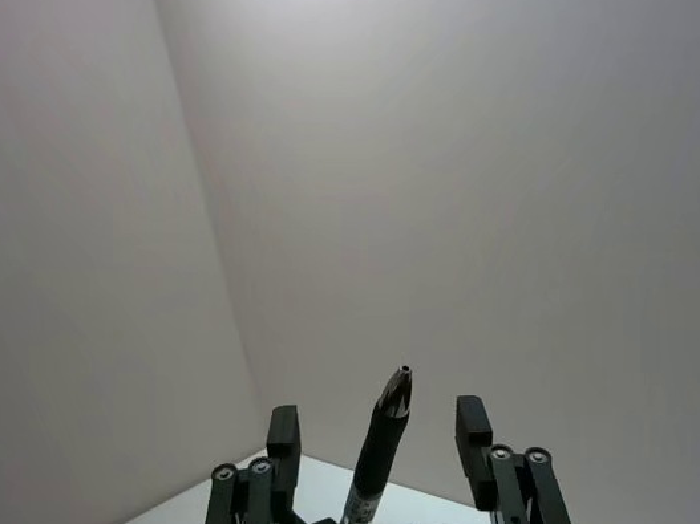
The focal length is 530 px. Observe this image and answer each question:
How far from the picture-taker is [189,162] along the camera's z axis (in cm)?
88.0

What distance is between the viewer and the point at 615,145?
44.9cm

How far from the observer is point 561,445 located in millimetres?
565

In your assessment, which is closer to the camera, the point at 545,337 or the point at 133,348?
the point at 545,337

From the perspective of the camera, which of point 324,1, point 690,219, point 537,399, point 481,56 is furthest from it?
point 324,1

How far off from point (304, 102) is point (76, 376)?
51.2 cm

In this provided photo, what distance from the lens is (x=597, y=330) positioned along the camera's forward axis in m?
0.50

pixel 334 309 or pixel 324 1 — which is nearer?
pixel 324 1

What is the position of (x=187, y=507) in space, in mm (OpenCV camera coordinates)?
(-258, 392, 833)

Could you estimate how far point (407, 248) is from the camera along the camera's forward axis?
0.65 meters

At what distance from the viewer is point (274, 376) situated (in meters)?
0.96

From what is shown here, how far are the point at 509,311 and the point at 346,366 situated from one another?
0.30 m

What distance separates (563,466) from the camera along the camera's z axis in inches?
22.38

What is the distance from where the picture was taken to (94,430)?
78.6 centimetres

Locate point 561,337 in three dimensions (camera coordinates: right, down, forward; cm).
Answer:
(21.9, 7.8, 53.3)

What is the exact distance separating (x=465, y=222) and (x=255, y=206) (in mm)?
391

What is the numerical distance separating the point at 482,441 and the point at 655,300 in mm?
393

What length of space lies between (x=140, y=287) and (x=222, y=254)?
17.4cm

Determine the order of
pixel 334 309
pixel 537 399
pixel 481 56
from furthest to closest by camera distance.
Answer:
pixel 334 309 → pixel 537 399 → pixel 481 56

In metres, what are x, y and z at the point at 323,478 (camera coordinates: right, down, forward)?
(-0.043, 0.353, 0.847)

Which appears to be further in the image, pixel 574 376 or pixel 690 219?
pixel 574 376

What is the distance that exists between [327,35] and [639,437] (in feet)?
1.85

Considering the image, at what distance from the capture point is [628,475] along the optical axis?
51.5cm
